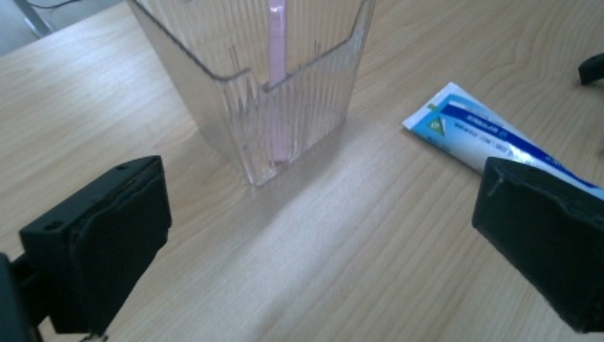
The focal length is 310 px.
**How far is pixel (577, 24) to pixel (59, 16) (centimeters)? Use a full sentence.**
The actual distance between pixel (577, 24) and pixel (59, 16) is close to 177.3 centimetres.

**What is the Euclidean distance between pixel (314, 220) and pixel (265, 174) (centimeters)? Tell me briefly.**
The distance separating pixel (314, 220) and pixel (265, 174) is roughly 4.7 centimetres.

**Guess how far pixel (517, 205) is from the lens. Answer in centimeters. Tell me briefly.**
The camera's distance to pixel (517, 205) comes out to 7.1 centimetres.

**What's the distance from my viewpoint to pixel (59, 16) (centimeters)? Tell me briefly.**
The picture puts pixel (59, 16) at a depth of 134.2 centimetres.

